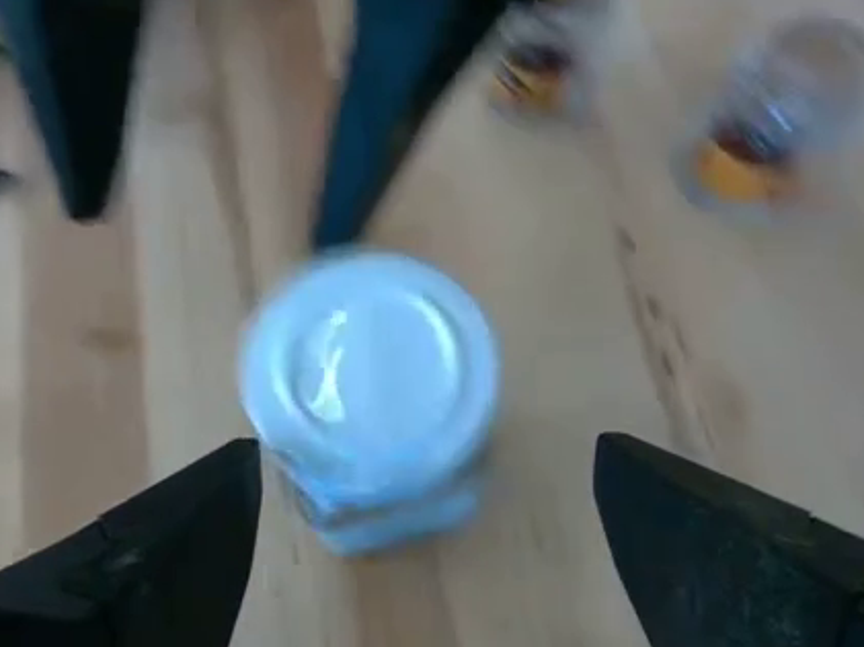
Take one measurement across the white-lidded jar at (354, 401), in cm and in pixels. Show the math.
Actual size ≈ 4.3 cm
Edges: (257, 430), (497, 361)
Apparent size = √((497 − 257)² + (430 − 361)²) = 250 px
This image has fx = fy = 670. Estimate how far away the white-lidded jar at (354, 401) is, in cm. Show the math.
Distance = focal length × actual size / apparent size = 670 × 4.3 / 250 = 11.5 cm
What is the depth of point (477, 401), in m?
0.11
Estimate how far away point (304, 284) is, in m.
0.12
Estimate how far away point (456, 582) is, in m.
0.20
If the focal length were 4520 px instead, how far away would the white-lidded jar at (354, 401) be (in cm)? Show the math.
Distance = focal length × actual size / apparent size = 4520 × 4.3 / 250 = 77.7 cm
